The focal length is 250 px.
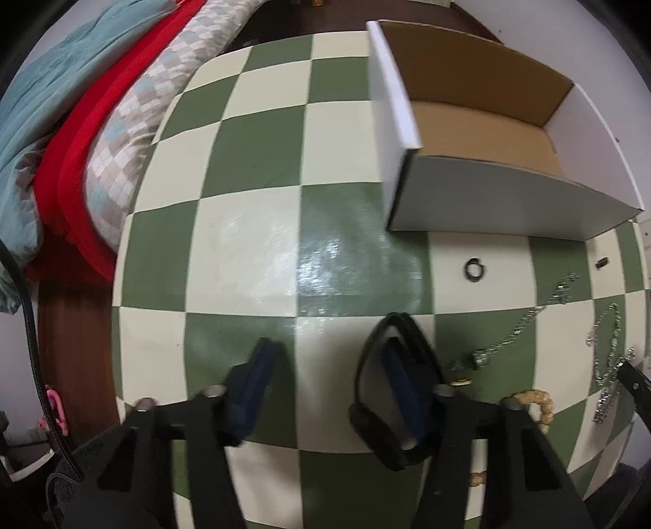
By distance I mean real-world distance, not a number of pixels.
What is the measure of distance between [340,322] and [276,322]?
0.117 ft

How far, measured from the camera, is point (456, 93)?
13.9 cm

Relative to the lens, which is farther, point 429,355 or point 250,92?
point 250,92

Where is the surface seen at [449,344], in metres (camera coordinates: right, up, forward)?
(0.067, -0.038, 0.123)

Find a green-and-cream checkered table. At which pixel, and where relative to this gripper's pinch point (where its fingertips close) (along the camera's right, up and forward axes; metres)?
(252,260), offset (-0.045, 0.045, 0.014)

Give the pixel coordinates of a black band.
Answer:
(378, 427)

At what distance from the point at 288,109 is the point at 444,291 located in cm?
17.6

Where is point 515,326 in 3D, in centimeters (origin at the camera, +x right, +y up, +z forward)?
(11.5, -3.0, 11.9)

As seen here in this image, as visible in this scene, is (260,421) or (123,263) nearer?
(260,421)

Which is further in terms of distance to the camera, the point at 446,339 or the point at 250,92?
the point at 250,92

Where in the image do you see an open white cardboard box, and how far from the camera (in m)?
(488,162), 0.070 m

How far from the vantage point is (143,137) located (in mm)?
204

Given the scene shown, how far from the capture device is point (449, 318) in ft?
0.413

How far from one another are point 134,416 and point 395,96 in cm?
14.7

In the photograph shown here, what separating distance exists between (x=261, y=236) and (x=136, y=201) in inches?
5.49

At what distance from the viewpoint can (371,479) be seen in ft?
0.368

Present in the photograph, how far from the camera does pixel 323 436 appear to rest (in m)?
0.121

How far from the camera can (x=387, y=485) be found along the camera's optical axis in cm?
11.0

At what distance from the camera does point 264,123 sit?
16.5 cm

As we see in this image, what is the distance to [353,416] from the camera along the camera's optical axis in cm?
10.0
